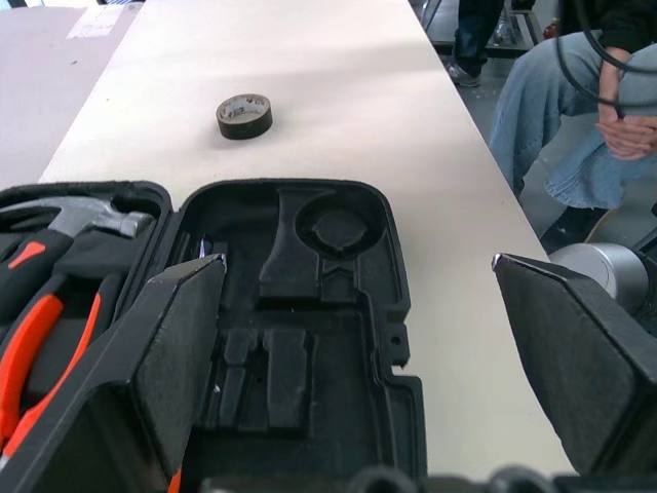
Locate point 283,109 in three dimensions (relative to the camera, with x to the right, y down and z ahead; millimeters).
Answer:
(-42, -134, 398)

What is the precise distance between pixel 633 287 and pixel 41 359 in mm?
455

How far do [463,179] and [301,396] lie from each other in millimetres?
214

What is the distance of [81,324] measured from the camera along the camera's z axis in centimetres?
22.0

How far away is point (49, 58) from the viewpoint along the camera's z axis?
1.673 ft

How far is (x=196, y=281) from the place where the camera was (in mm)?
83

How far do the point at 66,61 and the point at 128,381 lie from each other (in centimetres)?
58.9

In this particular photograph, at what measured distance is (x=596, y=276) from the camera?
15.02 inches

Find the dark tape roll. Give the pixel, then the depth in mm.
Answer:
(243, 115), 368 mm

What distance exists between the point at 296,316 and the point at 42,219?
198 millimetres

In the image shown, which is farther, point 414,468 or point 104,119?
point 104,119

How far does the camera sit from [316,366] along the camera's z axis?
8.20 inches

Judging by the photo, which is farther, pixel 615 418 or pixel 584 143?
pixel 584 143

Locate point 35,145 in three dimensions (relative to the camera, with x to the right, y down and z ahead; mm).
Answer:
(-273, -95, 379)

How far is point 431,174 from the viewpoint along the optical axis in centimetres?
32.3

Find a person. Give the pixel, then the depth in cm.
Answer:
(535, 101), 86.7 cm

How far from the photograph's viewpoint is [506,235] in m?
0.28

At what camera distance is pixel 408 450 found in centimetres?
16.7

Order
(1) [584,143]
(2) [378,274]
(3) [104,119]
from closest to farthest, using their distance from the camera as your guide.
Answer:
(2) [378,274] < (3) [104,119] < (1) [584,143]
